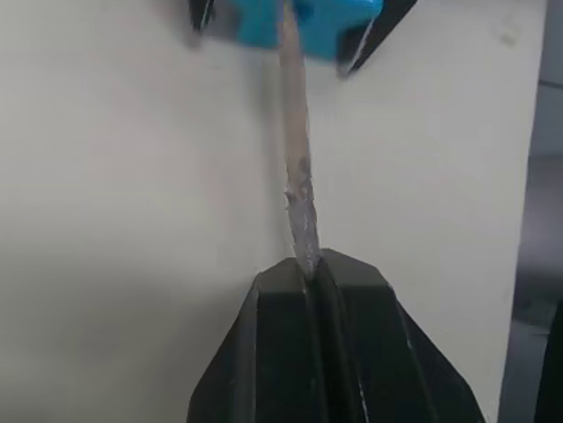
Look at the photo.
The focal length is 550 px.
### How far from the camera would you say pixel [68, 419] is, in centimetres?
9.0 centimetres from the camera.

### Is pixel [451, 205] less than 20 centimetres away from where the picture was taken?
yes

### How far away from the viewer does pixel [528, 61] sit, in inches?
The depth is 5.6 inches.

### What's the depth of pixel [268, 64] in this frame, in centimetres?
Pixel [268, 64] sits about 12.3 centimetres away.

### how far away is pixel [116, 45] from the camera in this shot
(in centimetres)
About 11.7 centimetres.

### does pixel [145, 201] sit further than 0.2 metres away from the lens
no

